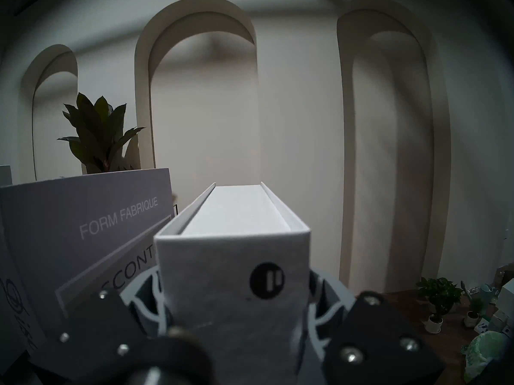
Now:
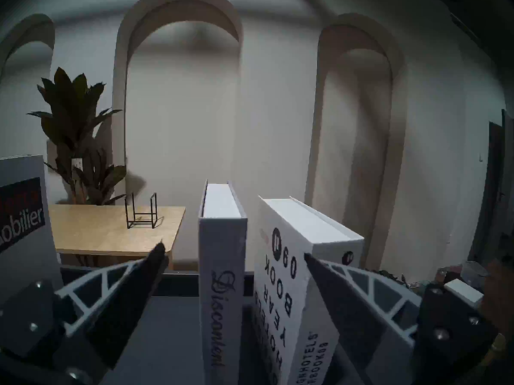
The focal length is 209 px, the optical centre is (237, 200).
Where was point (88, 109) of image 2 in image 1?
[113, 130]
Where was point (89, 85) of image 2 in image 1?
[114, 107]
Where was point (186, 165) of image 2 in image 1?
[214, 176]
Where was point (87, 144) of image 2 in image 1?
[118, 163]
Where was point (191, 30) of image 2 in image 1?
[206, 41]
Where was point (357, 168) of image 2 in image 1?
[403, 162]
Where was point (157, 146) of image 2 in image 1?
[185, 159]
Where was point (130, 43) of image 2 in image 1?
[150, 63]
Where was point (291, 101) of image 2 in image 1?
[316, 95]
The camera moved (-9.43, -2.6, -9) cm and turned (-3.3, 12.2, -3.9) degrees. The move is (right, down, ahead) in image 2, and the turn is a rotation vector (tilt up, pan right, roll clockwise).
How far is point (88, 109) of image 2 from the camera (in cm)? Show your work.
Same point in image 1: (113, 130)
Lens distortion: too large to triangulate
Depth by eye: about 109.5 cm
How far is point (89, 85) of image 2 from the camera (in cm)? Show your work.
Same point in image 1: (114, 107)
Lens distortion: too large to triangulate
Depth by eye: about 115.2 cm
